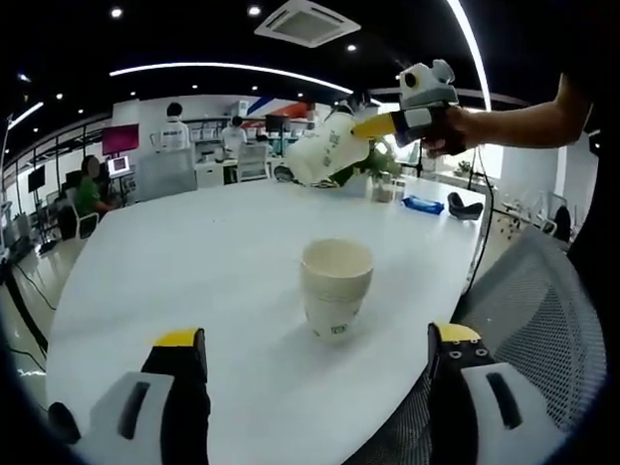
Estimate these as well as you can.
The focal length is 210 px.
the spot at column 200, row 119 or the white table at pixel column 191, row 271 in front - The white table at pixel column 191, row 271
depth at the spot at column 233, row 146 - 3.70 metres
lens-to-spot at column 277, row 310 distance - 0.28 metres
farther item, the spot at column 153, row 268 vs the spot at column 388, row 88 - The spot at column 388, row 88
